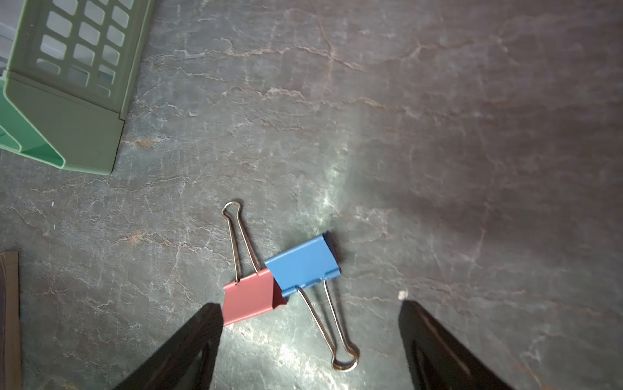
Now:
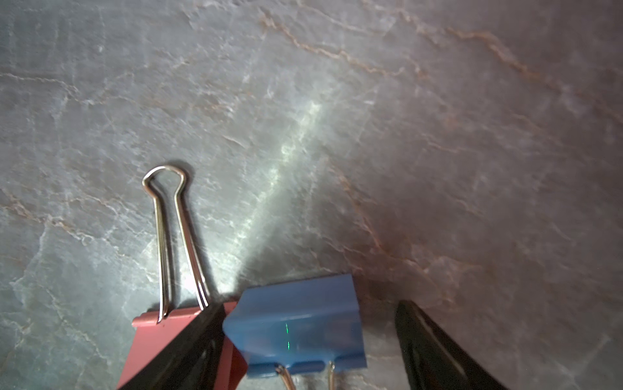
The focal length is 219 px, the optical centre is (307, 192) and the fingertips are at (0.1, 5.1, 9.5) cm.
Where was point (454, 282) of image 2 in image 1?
[384, 221]
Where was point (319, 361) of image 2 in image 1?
[317, 278]
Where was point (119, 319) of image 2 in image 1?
[216, 291]
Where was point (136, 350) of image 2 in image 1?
[227, 302]
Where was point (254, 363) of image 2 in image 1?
[285, 288]
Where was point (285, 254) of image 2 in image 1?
[293, 230]
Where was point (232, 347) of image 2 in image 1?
[273, 280]
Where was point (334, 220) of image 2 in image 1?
[313, 205]
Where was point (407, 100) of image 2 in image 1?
[333, 137]
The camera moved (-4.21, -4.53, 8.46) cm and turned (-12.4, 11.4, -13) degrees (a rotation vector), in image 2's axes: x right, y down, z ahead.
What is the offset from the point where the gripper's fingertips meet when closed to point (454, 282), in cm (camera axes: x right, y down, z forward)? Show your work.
Same point in image 1: (384, 221)
Lens distortion: small
Without the rotation = (384, 221) rotated by (12.4, -11.4, 13) degrees = (335, 184)
Disparity in x = 335 − 454 = -119 px
Pixels from centre = 335 − 307 = 28 px
Depth = (focal length × move right − pixels from centre × move ahead) ÷ disparity = (219 × (-4.21) − 28 × 8.46) ÷ (-119) = (-921.99 − 236.88) ÷ (-119) = -1158.87 ÷ (-119) = 9.7 cm
Right of the camera ≈ 6.6 cm
Down from the camera ≈ 3.8 cm
From the fingertips = (right, down, depth) − fingertips = (6.6, 3.8, 9.7) − (0.1, 5.1, 9.5) = (6.5, -1.3, 0.2) cm
Would the fingertips close on that exact spot? no
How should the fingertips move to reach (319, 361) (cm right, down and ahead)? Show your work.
Same point in image 1: (317, 278)
Lens distortion: small
Without the rotation = (317, 278) rotated by (12.4, -11.4, 13) degrees = (260, 223)
Disparity in y = 223 − 361 = -138 px
Pixels from centre = 223 − 192 = 31 px
Depth = (focal length × move down − pixels from centre × move ahead) ÷ disparity = (219 × (-4.53) − 31 × 8.46) ÷ (-138) = (-992.07 − 262.26) ÷ (-138) = -1254.33 ÷ (-138) = 9.1 cm
Right of the camera ≈ 0.5 cm
Down from the camera ≈ 6.5 cm
From the fingertips = (right, down, depth) − fingertips = (0.5, 6.5, 9.1) − (0.1, 5.1, 9.5) = (0.4, 1.4, -0.4) cm
Would the fingertips close on that exact spot? maybe
